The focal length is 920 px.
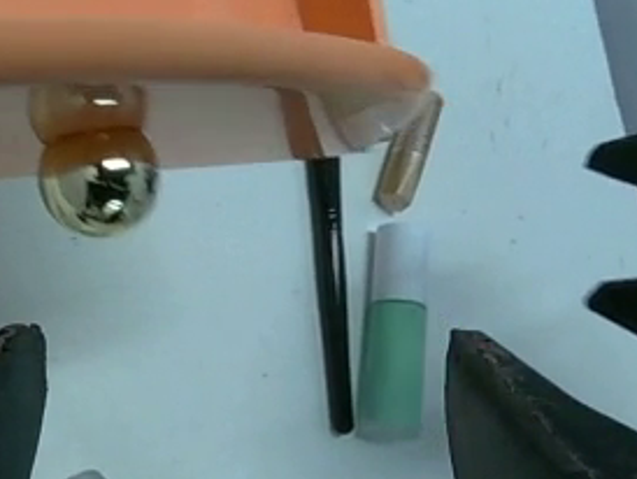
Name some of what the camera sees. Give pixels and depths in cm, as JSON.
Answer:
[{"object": "gold knob", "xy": [98, 173], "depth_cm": 16.4}]

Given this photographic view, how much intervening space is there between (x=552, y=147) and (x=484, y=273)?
0.14 meters

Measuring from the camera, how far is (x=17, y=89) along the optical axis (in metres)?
0.13

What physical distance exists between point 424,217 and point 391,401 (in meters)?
0.13

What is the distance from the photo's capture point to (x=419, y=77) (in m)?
0.19

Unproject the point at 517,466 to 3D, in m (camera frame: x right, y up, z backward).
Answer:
(0.023, -0.026, -0.105)

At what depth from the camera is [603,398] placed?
663mm

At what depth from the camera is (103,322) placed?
1.304 ft

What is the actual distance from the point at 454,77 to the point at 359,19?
381 millimetres

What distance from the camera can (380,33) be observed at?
23.5cm

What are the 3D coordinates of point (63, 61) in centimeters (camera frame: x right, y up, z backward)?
(-3.5, 2.5, -12.5)

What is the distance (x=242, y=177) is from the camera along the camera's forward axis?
468 mm

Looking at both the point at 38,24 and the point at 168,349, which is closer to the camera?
the point at 38,24

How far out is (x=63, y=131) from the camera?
15.9cm

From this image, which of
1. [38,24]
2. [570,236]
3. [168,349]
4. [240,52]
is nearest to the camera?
[38,24]

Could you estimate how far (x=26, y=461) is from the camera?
0.14m

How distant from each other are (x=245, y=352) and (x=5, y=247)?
13.1 centimetres
